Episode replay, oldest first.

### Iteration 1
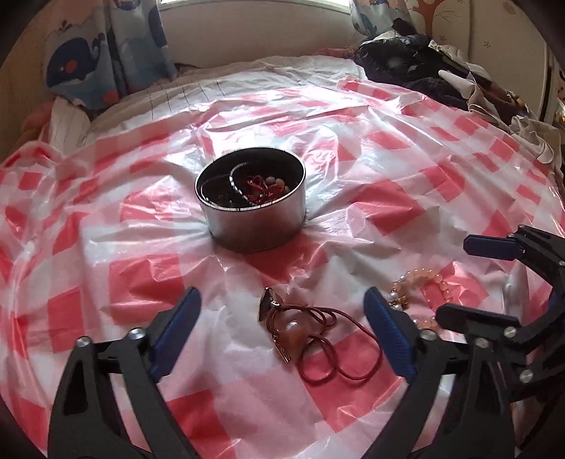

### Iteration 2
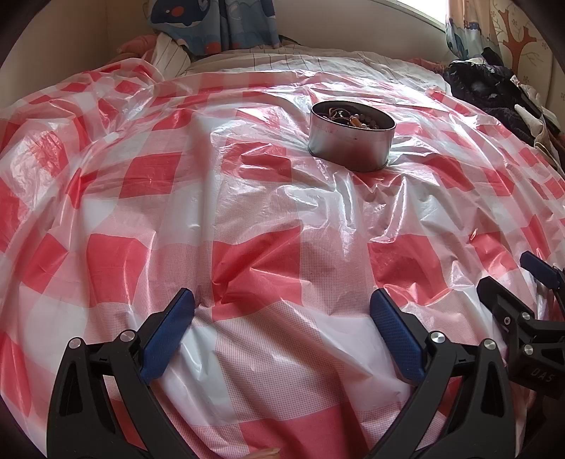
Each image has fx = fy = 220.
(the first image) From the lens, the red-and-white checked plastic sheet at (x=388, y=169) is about 8.6 inches away.
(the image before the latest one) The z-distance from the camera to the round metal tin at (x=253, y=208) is 5.9 inches.
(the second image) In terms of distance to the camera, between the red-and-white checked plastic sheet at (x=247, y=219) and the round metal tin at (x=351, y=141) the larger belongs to the round metal tin.
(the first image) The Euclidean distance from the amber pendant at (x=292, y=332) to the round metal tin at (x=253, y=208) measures 3.4 inches.
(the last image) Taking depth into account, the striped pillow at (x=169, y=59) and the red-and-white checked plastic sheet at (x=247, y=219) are 27.6 inches apart.
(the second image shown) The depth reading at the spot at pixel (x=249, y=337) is 3.5 inches.
